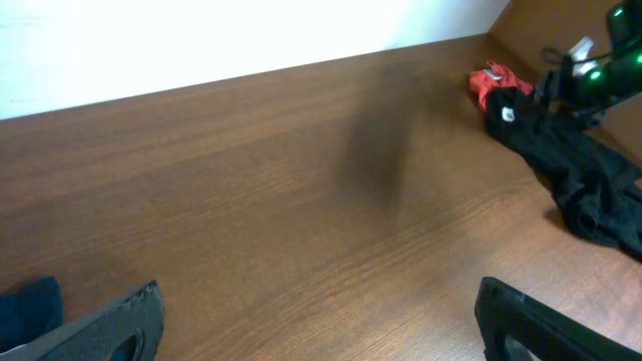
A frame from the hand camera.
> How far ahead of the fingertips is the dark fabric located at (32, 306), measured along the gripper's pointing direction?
Approx. 0.158 m.
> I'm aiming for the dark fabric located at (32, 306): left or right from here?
Left, no doubt.
